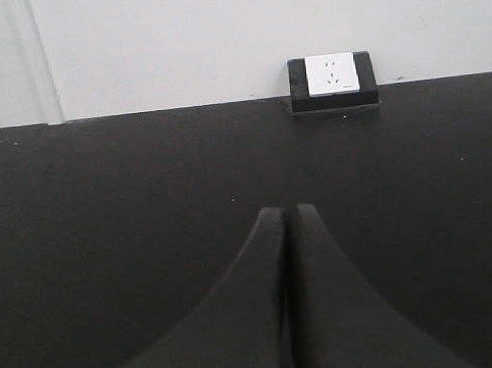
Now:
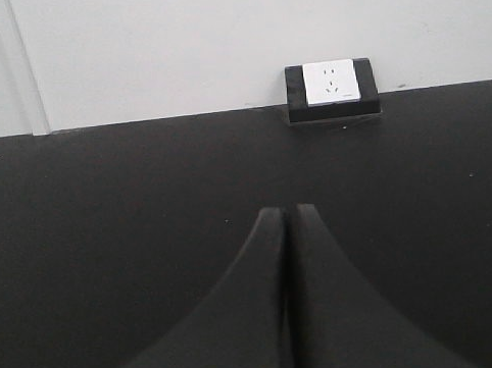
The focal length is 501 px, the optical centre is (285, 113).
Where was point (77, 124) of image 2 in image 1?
[89, 115]
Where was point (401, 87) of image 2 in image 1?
[399, 79]
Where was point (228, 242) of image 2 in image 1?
[234, 220]
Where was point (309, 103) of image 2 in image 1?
[311, 94]
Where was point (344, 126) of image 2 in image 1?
[344, 116]
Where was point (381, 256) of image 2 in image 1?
[375, 232]
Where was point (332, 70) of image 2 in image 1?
[333, 63]
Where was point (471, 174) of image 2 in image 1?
[462, 160]
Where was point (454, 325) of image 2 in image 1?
[440, 291]
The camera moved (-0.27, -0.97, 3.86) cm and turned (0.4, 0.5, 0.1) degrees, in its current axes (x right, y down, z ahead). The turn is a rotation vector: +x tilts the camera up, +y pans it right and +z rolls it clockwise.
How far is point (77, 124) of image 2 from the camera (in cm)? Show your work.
Same point in image 1: (89, 115)
Lens distortion: small
Corrected for the turn = (89, 115) rotated by (-0.4, -0.5, -0.1) degrees = (84, 119)
Parallax in x = 84 - 77 = 7 px, too small to triangulate
Depth by eye ≈ 87.6 cm
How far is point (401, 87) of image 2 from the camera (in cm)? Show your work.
Same point in image 1: (399, 79)
Lens distortion: small
Corrected for the turn = (399, 79) rotated by (-0.4, -0.5, -0.1) degrees = (394, 82)
Parallax in x = 394 - 401 = -7 px, too small to triangulate
Depth by eye ≈ 87.2 cm
